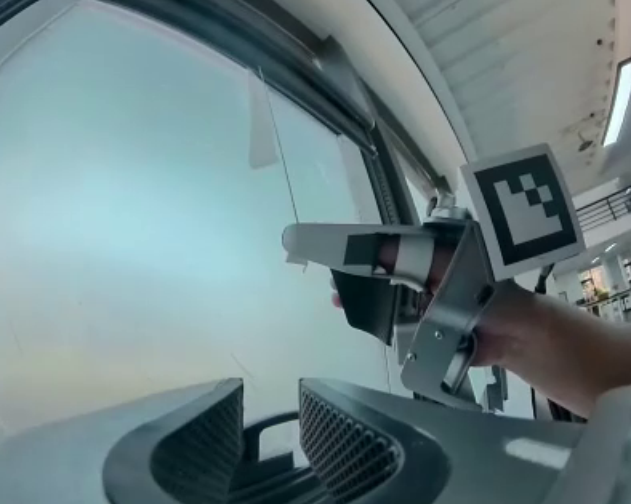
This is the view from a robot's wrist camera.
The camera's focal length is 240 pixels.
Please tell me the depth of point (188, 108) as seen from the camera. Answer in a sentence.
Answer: The range from the camera to point (188, 108) is 30.9 centimeters.
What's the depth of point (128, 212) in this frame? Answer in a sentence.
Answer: Point (128, 212) is at a depth of 20.5 centimeters.
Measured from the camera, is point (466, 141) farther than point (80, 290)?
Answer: yes
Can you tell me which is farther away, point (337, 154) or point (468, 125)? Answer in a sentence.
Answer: As for point (337, 154) and point (468, 125), the farther away is point (468, 125).
